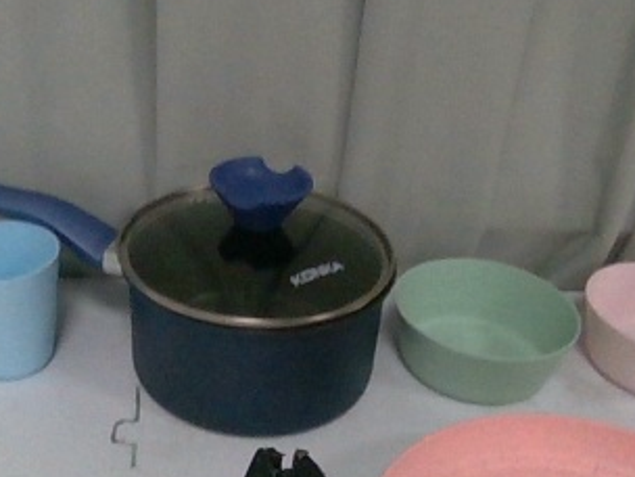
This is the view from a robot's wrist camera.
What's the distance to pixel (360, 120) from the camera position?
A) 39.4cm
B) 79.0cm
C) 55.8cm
C
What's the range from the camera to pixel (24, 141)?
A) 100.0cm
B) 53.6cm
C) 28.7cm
B
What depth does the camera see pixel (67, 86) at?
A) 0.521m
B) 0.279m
A
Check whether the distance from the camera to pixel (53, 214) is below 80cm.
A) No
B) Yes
B
